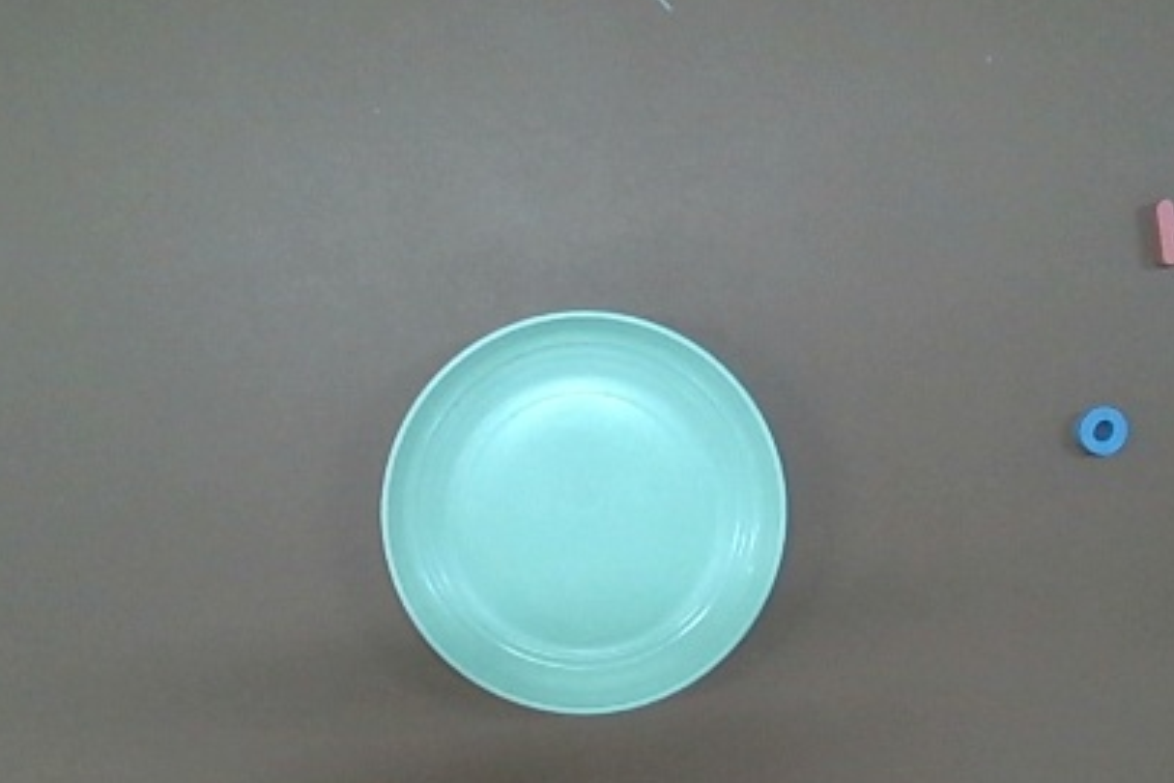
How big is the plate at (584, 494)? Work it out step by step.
Actual span ~ 19.7 cm
Opposite edges: (381, 511), (784, 511)
Apparent span = 784 - 381 = 403 px
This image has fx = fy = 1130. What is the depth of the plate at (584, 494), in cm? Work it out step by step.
Distance = focal length * actual span / apparent span = 1130 * 19.7 / 403 = 55.2 cm
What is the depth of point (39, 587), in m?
0.565
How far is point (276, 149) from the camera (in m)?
0.540
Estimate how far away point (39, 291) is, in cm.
54.4
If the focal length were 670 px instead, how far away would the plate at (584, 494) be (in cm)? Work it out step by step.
Distance = focal length * actual span / apparent span = 670 * 19.7 / 403 = 32.8 cm
